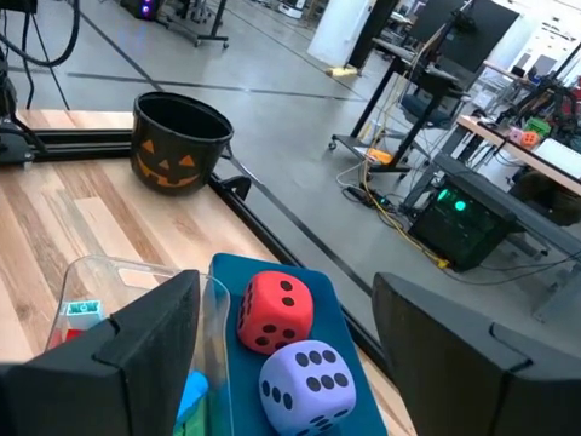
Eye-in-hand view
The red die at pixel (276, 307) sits 384 millimetres from the gripper's fingertips.
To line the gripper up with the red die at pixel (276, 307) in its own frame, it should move 20 millimetres right and 213 millimetres down.
